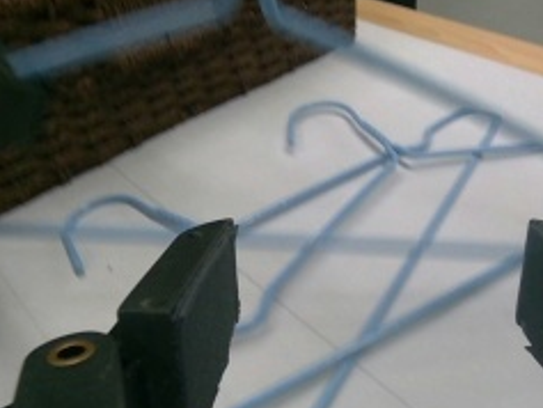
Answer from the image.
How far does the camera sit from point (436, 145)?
332 millimeters.

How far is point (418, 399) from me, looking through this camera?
197 millimeters.

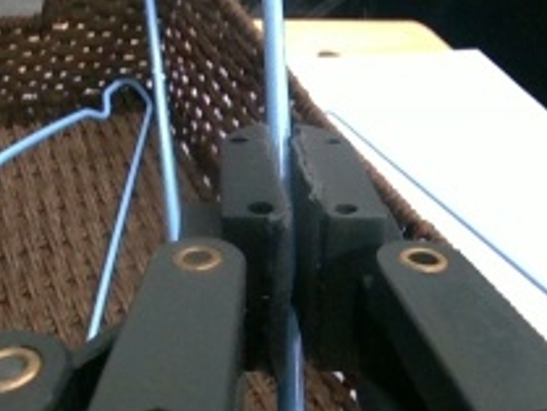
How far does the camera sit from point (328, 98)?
545 millimeters.

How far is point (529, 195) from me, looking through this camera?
569 millimeters.

